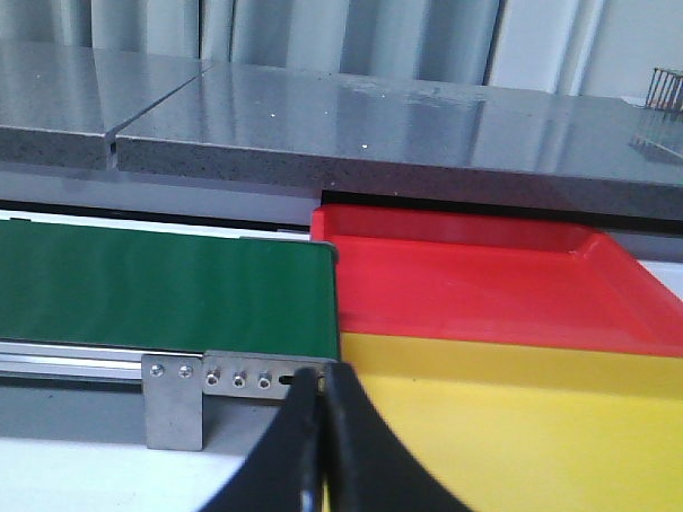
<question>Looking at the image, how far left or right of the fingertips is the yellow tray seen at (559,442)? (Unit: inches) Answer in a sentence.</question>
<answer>To line the gripper up with the yellow tray seen at (559,442), it needs to move 5.9 in right.</answer>
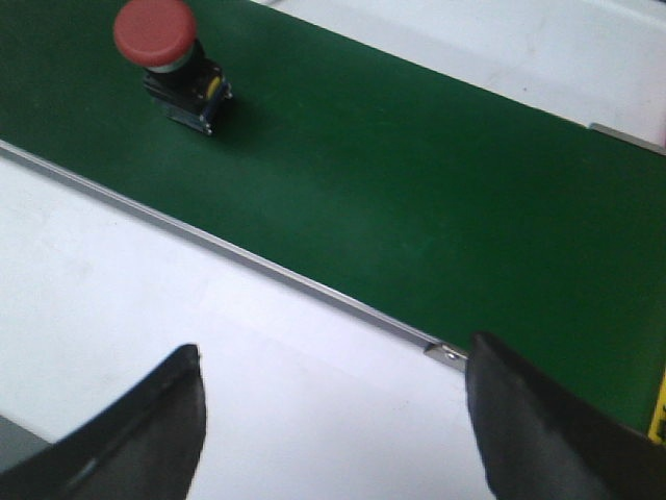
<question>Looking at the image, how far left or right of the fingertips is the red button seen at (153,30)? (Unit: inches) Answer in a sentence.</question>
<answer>To line the gripper up with the red button seen at (153,30), it needs to move 3.4 in left.</answer>
